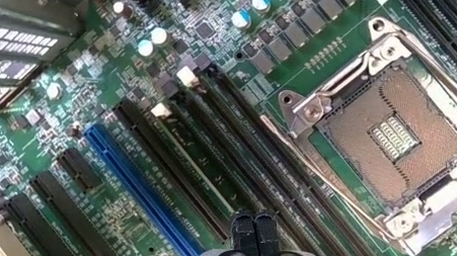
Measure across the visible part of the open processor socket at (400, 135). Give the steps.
Real size ≈ 6.3 cm
Edge pixels: (358, 175), (456, 82)
Size in the image = √((456 - 358)² + (175 - 82)²) = 135 px
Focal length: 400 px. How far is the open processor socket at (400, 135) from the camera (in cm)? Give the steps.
Distance from the camera = focal length × real size / size in the image = 400 × 6.3 / 135 = 18.7 cm
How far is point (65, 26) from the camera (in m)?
0.20
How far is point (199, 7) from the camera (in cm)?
20.3
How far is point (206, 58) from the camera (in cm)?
18.4
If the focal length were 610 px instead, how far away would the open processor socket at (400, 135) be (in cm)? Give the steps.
Distance from the camera = focal length × real size / size in the image = 610 × 6.3 / 135 = 28.5 cm
